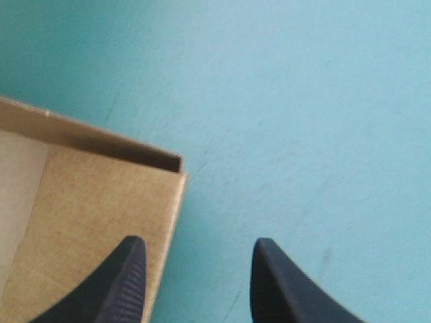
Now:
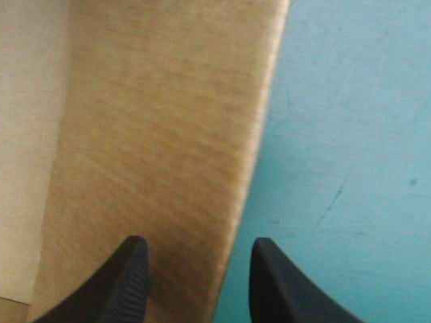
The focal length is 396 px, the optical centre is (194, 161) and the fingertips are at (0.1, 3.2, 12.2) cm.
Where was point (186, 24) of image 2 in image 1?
[126, 191]
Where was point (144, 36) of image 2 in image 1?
[99, 194]
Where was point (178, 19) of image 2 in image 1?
[122, 188]
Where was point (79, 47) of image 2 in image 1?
[49, 194]
